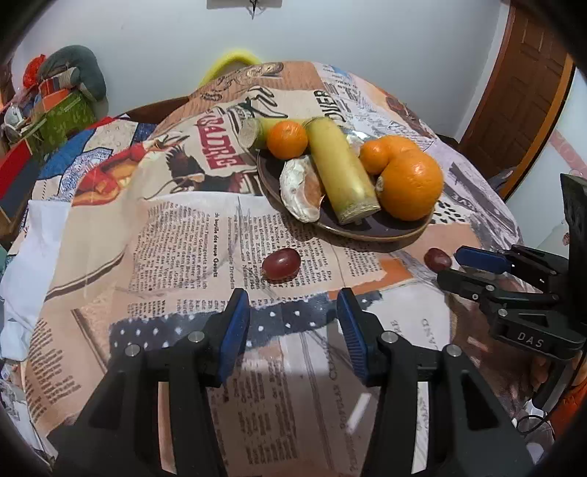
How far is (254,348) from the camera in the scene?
117mm

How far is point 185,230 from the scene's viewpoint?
16.1 cm

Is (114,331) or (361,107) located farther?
(361,107)

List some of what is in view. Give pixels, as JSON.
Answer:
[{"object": "brown panelled wooden door", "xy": [521, 92]}]

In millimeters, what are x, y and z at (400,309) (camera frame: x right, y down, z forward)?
(78, 53, 146)

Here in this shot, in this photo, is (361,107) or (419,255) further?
(361,107)

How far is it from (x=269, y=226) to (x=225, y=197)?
4.7 centimetres

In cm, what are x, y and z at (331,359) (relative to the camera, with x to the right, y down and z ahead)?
(2.2, 7.3, 11.9)

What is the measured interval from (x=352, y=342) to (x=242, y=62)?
4.726 ft

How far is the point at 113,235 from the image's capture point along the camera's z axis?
169mm

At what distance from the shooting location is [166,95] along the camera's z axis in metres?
1.029

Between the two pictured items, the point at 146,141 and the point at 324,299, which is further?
the point at 146,141

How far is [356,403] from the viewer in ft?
0.333

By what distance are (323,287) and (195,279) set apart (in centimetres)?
8.6

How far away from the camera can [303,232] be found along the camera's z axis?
182mm

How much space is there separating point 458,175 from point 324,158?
277mm

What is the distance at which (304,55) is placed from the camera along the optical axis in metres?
1.051

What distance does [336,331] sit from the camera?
0.435ft
